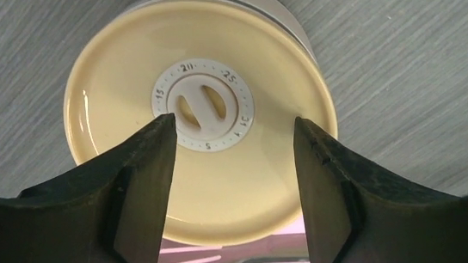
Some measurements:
Relative to the camera, the beige disc lid sits at a depth of 17.1 centimetres.
